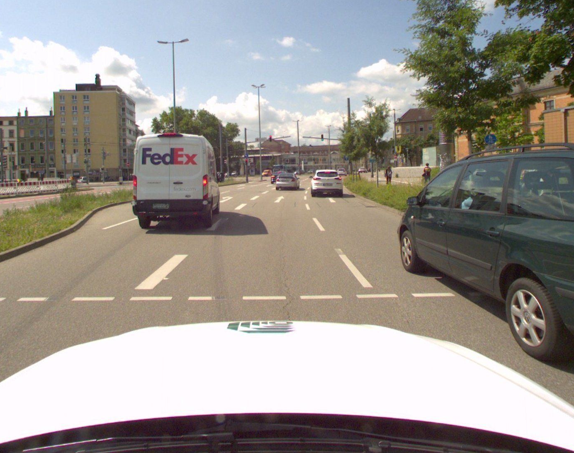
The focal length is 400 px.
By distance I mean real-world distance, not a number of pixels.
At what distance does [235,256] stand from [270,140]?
4701cm

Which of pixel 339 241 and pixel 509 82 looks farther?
pixel 509 82

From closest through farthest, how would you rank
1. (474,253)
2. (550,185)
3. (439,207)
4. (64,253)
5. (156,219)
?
(550,185)
(474,253)
(439,207)
(64,253)
(156,219)

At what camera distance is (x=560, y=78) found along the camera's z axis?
1439 cm

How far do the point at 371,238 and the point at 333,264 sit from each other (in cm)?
258

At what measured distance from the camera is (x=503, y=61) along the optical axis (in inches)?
362

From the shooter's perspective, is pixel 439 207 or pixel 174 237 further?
pixel 174 237

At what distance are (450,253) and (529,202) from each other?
1548 millimetres

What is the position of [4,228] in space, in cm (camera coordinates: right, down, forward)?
(-736, 7, 998)

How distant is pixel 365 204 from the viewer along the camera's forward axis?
749 inches

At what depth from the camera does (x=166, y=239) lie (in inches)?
359

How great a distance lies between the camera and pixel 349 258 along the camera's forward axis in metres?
7.36

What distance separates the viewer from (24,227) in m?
10.5

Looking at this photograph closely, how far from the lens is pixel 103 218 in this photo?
1356 centimetres

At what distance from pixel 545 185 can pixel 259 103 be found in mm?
59269

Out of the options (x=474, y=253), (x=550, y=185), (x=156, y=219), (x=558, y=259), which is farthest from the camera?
(x=156, y=219)

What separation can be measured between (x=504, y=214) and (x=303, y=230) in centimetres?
708

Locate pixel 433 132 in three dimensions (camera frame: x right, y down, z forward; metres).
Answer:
(3.74, -2.44, 10.50)

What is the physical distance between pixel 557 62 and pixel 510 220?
49.8ft

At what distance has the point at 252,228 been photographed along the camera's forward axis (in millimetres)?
10952

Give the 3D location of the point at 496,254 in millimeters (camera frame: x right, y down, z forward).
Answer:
(1873, 223, 3892)

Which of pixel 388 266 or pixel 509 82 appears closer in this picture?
pixel 388 266

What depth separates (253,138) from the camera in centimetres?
5274
